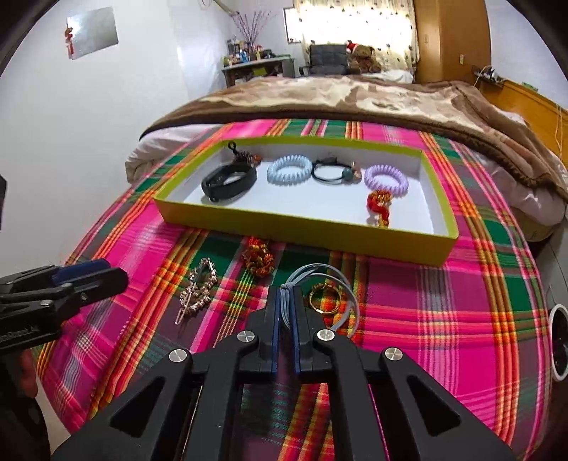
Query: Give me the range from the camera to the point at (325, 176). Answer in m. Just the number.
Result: 0.238
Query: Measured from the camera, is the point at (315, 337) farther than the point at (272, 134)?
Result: No.
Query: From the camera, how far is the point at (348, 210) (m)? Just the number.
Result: 0.195
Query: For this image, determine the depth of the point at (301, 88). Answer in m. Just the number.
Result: 0.947
